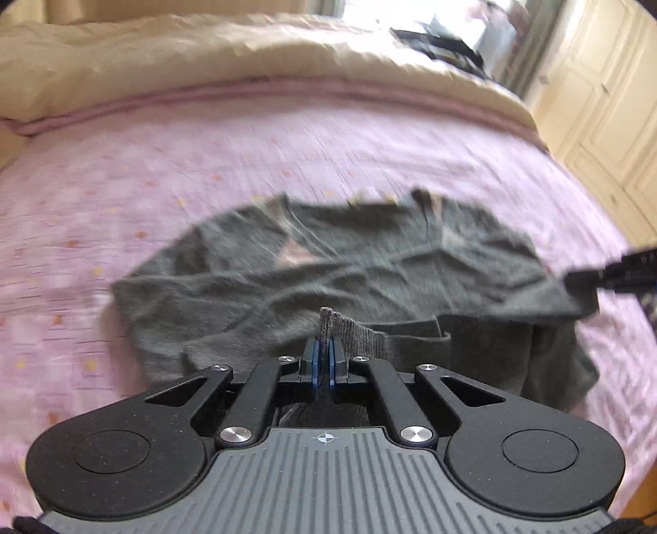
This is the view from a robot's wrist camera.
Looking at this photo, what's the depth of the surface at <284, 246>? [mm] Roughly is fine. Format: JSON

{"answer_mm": 278}

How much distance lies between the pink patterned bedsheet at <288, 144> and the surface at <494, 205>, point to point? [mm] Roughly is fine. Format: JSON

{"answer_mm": 329}

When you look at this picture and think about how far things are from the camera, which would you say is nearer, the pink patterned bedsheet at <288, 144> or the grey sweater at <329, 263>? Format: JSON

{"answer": "grey sweater"}

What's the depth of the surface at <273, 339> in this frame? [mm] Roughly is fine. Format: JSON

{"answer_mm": 212}

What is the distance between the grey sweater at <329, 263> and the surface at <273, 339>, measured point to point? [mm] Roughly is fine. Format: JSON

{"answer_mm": 86}

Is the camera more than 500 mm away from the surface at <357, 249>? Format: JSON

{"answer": false}

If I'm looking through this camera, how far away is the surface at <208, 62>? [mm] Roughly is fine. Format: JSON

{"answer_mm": 441}

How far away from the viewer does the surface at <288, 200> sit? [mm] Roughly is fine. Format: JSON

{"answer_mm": 310}

